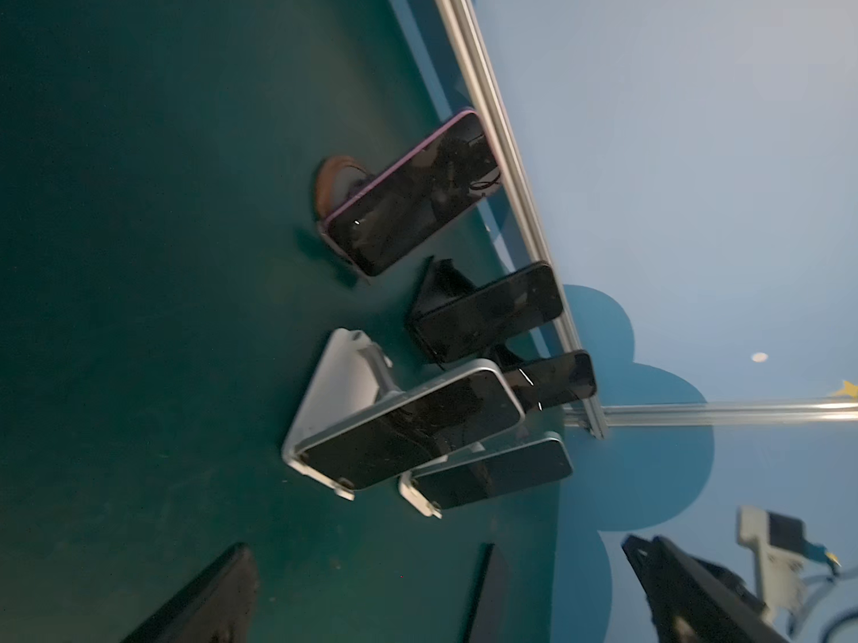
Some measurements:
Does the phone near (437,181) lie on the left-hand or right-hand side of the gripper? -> left
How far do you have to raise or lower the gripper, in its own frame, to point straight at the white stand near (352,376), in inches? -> 3.7 in down
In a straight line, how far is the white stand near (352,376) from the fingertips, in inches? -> ~9.3 in
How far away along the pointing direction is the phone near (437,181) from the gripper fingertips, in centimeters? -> ~24.8 cm
